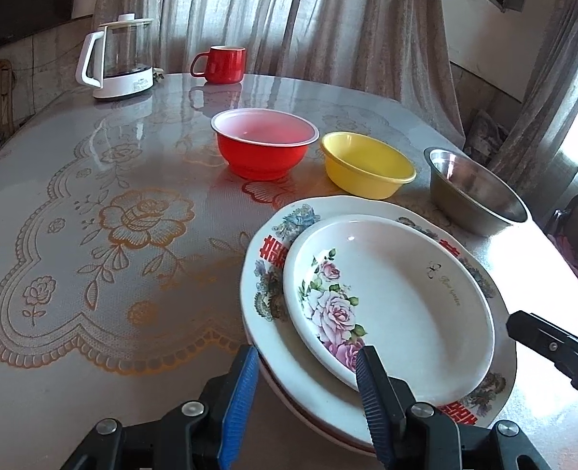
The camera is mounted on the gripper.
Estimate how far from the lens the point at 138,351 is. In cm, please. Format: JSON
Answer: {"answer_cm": 15.3}
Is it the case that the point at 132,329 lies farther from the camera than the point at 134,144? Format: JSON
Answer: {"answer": false}
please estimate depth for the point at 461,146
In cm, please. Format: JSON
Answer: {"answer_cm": 180.3}
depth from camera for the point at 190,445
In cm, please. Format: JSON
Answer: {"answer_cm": 5.8}
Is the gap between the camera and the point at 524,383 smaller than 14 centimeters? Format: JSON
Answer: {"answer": false}
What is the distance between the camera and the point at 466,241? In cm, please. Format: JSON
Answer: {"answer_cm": 31.0}
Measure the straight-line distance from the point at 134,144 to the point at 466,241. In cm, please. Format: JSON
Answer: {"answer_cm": 43.2}
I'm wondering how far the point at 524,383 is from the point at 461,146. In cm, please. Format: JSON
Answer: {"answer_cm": 207.2}
